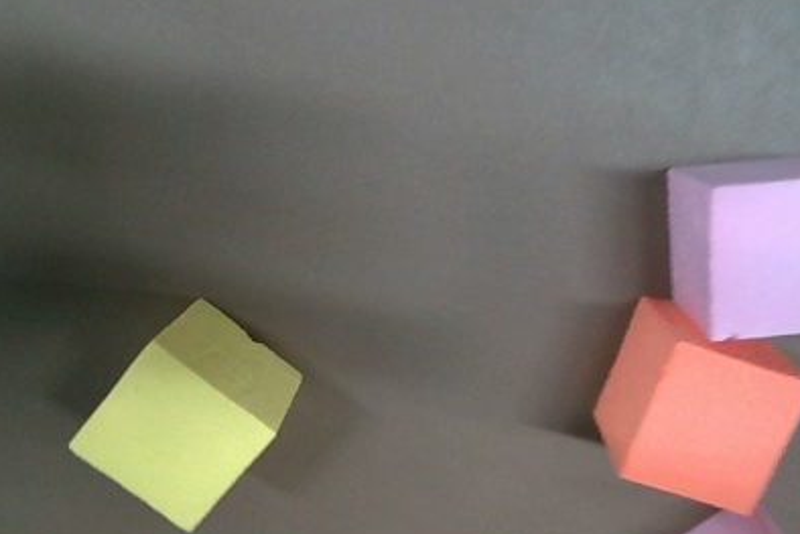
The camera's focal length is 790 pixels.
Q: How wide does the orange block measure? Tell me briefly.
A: Close to 8.0 centimetres.
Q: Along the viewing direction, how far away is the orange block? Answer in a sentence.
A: The orange block sits about 30.5 centimetres away.
